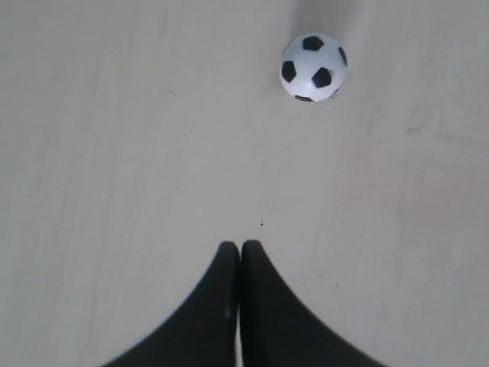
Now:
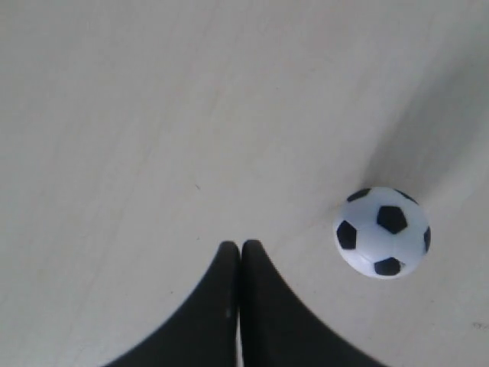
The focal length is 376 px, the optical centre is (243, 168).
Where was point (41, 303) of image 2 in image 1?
[68, 236]
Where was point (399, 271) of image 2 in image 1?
[331, 79]
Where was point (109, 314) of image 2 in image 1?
[129, 225]
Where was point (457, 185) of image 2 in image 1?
[357, 29]
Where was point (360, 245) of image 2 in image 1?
[298, 69]
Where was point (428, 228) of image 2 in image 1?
[340, 47]
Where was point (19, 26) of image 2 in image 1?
out of view
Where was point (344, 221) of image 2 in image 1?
[284, 62]
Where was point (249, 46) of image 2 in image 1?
out of view
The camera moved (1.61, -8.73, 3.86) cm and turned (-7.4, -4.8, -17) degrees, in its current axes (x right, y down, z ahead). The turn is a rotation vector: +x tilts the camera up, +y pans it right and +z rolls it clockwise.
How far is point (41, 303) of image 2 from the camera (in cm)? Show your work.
In image 1: (68, 236)
Lens distortion: small
With the camera's turn undone = (68, 236) rotated by (7.4, 4.8, 17) degrees = (101, 139)
Disparity in y = 139 - 303 = -164 px
Pixels from centre = 139 - 168 = -29 px
Depth = (focal length * move down - pixels from centre * move ahead) / disparity = (376 * (-8.73) - (-29) * 3.86) / (-164) = (-3282.48 - (-111.94)) / (-164) = -3170.54 / (-164) = 19.3 cm
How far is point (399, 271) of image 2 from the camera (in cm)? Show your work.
In image 1: (331, 79)
Lens distortion: small
With the camera's turn undone = (331, 79) rotated by (7.4, 4.8, 17) degrees = (400, 60)
Disparity in y = 60 - 271 = -211 px
Pixels from centre = 60 - 168 = -108 px
Depth = (focal length * move down - pixels from centre * move ahead) / disparity = (376 * (-8.73) - (-108) * 3.86) / (-211) = (-3282.48 - (-416.88)) / (-211) = -2865.6 / (-211) = 13.6 cm
